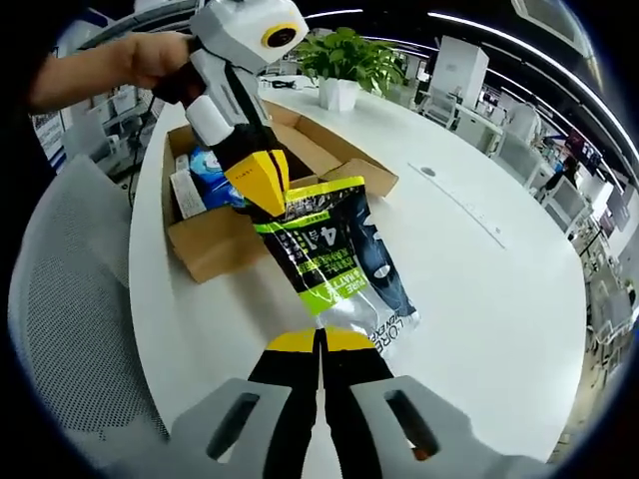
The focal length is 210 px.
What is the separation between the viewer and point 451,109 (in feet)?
7.162

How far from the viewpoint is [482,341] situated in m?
0.186

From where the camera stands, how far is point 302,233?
0.158 m

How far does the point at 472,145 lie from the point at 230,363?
3.287 meters

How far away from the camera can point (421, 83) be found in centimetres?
384.3

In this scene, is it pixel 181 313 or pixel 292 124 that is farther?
pixel 292 124

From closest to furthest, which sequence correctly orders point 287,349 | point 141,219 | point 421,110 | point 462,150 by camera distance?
point 287,349 < point 141,219 < point 462,150 < point 421,110

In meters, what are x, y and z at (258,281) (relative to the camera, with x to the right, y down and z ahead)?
(-0.069, 0.049, 0.223)

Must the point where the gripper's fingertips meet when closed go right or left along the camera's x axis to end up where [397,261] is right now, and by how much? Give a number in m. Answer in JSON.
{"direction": "right", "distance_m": 0.088}

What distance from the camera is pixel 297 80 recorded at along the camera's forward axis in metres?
1.175

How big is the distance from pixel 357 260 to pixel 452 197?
34.3 centimetres

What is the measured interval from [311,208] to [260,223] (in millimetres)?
40

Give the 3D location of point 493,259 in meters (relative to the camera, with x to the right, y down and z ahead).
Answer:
(0.305, 0.040, 0.279)

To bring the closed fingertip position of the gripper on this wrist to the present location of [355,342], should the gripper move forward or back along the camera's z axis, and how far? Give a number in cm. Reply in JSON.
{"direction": "back", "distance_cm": 4.0}

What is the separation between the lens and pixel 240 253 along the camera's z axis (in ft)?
0.704

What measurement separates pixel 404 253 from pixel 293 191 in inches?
7.36

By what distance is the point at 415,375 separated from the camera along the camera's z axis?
0.166 m

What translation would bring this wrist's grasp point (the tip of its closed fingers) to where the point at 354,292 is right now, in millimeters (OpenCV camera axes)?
(16, -11, 34)

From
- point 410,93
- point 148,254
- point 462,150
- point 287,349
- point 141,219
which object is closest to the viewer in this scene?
point 287,349

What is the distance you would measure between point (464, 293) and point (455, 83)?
18.503ft

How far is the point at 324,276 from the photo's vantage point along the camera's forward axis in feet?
0.514

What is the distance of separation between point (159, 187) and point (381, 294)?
16.69 inches

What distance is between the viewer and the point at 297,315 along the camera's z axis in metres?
0.203

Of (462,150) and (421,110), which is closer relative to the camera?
(462,150)

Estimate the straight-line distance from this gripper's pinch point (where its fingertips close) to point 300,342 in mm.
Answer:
43

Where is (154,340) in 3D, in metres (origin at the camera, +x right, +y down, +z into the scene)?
(-0.182, 0.113, 0.155)

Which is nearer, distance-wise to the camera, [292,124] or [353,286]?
[353,286]
